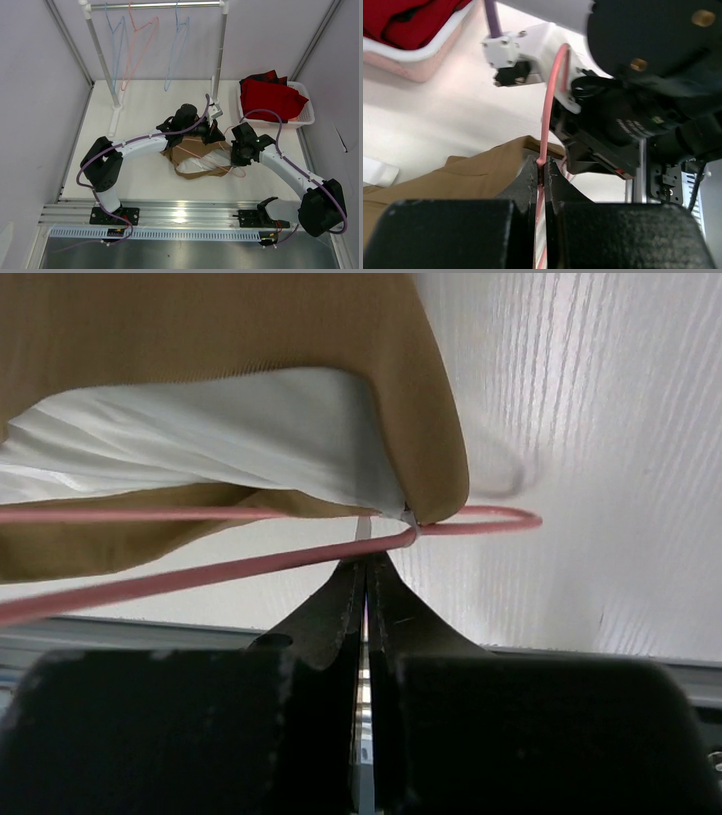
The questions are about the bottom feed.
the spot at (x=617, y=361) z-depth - 18.9 centimetres
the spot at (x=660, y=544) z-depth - 22.5 centimetres
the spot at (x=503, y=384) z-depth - 20.0 centimetres
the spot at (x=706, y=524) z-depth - 21.7 centimetres
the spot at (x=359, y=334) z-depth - 16.9 centimetres
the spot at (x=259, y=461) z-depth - 21.1 centimetres
